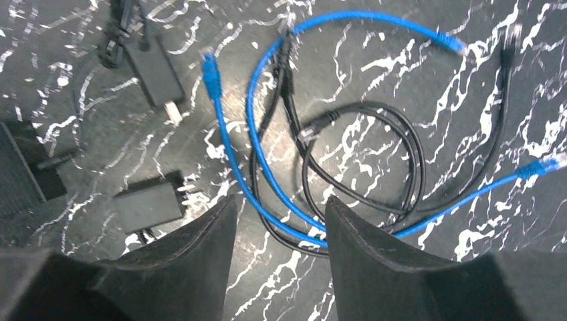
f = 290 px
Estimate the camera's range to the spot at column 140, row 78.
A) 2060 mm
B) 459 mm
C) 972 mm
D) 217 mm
D
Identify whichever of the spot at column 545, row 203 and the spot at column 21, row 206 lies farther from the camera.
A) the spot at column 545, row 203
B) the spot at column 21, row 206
A
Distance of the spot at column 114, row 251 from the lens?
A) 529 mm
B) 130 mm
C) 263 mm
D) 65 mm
C
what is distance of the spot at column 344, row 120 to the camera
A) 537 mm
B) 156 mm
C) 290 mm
C
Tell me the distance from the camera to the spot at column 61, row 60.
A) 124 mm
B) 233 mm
B
